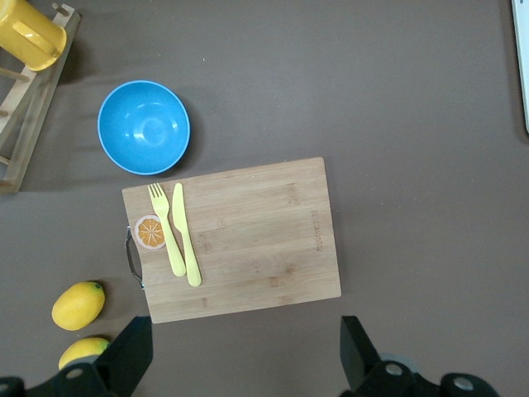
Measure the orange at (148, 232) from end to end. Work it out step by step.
Actual size ≈ 5.6 cm
Edge pixels: (145, 216), (152, 249)
Size in pixels = sqrt((152 - 145)^2 + (249 - 216)^2) = 34 px
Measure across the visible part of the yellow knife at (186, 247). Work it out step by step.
Actual size ≈ 16.7 cm
Edge pixels: (174, 187), (195, 286)
Size in pixels = sqrt((195 - 174)^2 + (286 - 187)^2) = 101 px
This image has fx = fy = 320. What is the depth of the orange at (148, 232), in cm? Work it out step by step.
Depth = focal length * actual size / size in pixels = 320 * 5.6 / 34 = 52.7 cm
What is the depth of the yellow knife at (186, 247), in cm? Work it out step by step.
Depth = focal length * actual size / size in pixels = 320 * 16.7 / 101 = 52.9 cm
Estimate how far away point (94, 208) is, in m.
0.531
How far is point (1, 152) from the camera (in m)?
0.506
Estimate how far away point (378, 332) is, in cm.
56.3
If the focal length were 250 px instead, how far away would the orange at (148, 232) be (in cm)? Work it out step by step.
Depth = focal length * actual size / size in pixels = 250 * 5.6 / 34 = 41.2 cm
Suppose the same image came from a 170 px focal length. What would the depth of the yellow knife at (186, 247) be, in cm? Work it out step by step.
Depth = focal length * actual size / size in pixels = 170 * 16.7 / 101 = 28.1 cm
